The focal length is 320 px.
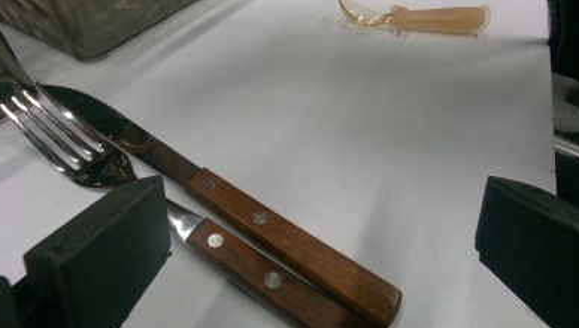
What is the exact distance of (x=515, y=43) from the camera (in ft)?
0.871

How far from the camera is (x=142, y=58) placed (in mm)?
202

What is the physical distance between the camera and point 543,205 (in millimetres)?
69

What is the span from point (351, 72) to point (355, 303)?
0.152 metres

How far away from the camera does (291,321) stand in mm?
113

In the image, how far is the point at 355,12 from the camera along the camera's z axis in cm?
27.0

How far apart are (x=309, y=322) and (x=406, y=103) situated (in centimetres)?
14.6

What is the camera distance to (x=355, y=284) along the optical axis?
11.8 cm

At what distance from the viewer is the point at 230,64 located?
0.207m

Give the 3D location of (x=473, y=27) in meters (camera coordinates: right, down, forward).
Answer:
(0.153, -0.113, 0.266)

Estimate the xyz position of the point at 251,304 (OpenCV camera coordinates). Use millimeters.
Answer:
(-14, 52, 120)

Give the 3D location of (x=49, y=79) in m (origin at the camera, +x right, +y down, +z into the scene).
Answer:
(-0.135, -0.048, 0.182)

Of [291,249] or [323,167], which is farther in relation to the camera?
[323,167]

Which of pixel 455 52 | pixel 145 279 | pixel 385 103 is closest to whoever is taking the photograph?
pixel 145 279

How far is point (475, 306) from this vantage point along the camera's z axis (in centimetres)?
12.8

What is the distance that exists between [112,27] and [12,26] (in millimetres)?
69

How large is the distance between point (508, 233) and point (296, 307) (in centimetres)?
7.0

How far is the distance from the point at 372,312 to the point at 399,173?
77mm

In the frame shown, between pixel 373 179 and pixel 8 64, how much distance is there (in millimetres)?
184

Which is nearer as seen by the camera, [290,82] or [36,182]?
[36,182]

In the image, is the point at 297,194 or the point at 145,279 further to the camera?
the point at 297,194

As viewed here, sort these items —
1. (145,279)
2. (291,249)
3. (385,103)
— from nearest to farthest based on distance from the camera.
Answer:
(145,279) < (291,249) < (385,103)

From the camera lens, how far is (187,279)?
12.3 centimetres
